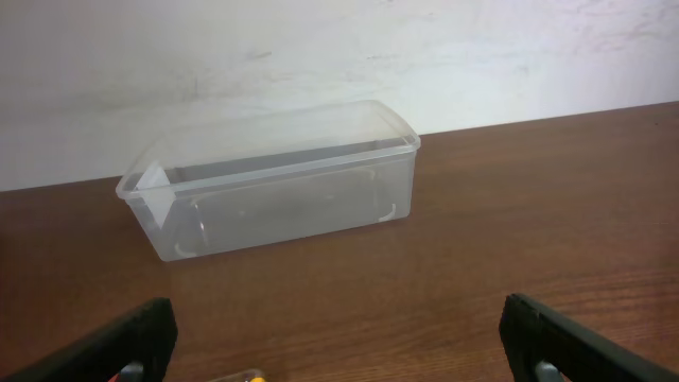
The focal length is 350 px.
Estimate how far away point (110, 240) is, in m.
0.436
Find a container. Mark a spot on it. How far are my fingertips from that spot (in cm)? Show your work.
Where the fingertips would meet: at (336, 314), depth ≈ 9.5 cm
Container: at (237, 185), depth ≈ 33.6 cm
Ahead = object depth - fingertip depth = 33.6 - 9.5 = 24.1 cm
Right of the fingertips ≈ -9.9 cm
Down from the fingertips ≈ -4.0 cm
Total distance = √(ahead² + right² + down²) = √(24.1² + (-9.9)² + (-4.0)²) = 26.4 cm
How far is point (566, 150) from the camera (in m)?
0.535
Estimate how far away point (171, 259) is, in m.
0.383
